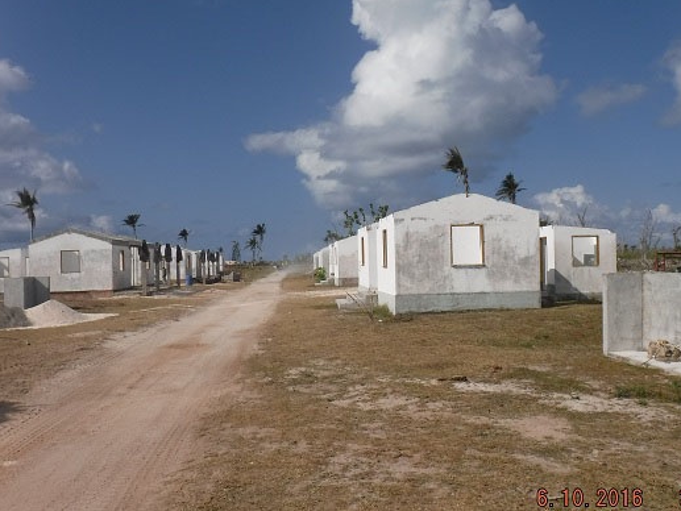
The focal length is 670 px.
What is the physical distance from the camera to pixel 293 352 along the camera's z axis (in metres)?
14.0

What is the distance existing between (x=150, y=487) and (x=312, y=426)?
240 cm

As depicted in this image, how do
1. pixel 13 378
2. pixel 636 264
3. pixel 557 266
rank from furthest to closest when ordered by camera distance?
pixel 636 264 > pixel 557 266 > pixel 13 378

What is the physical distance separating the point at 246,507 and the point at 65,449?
113 inches

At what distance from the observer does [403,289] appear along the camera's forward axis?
20388mm

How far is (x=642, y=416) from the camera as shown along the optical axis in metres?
8.06

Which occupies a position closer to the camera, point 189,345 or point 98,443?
point 98,443

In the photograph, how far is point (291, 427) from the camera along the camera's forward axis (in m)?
7.81

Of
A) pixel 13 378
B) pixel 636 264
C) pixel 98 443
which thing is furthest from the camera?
pixel 636 264

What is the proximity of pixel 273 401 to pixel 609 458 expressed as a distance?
4.60 meters

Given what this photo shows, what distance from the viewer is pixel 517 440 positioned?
23.1 ft

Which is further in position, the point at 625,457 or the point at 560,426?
the point at 560,426

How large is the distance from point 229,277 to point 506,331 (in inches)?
2232

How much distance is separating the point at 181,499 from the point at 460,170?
22.6 metres

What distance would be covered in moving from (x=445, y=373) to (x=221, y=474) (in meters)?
5.92

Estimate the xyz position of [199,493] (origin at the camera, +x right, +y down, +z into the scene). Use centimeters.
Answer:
(-119, 201, 566)

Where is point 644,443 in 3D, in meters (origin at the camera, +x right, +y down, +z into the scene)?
(3.17, 1.96, 6.88)

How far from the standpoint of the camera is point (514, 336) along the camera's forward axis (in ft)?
51.3

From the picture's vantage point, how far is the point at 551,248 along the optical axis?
82.3ft

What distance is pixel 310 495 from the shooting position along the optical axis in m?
5.51

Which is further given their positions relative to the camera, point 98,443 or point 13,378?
point 13,378

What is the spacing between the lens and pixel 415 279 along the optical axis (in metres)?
20.4

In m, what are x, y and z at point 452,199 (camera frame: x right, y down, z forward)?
(3.49, -1.74, 20.76)
